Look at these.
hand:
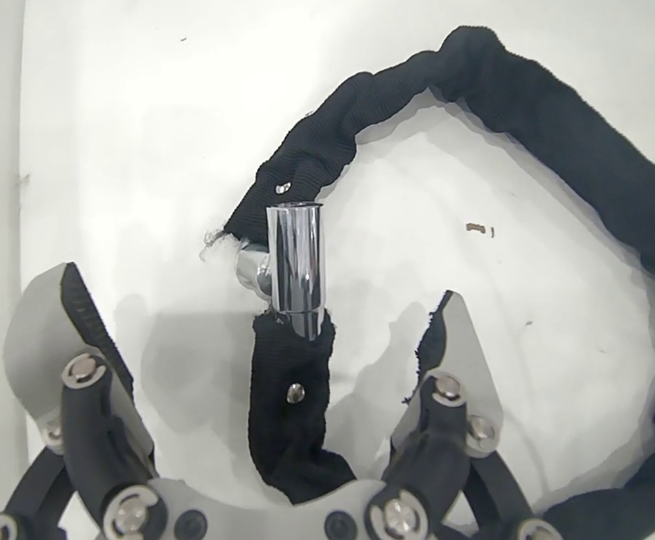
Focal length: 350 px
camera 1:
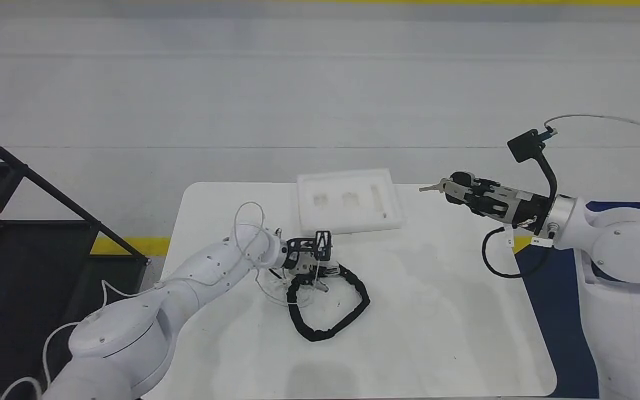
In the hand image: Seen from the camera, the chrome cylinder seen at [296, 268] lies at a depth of one hundred ten millimetres.
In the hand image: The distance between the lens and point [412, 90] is one hundred fifty-five millimetres.
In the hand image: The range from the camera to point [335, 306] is one hundred forty-three millimetres.
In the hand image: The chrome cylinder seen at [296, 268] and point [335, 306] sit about thirty-eight millimetres from each other.
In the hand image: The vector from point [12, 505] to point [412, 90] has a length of one hundred eighty-eight millimetres.
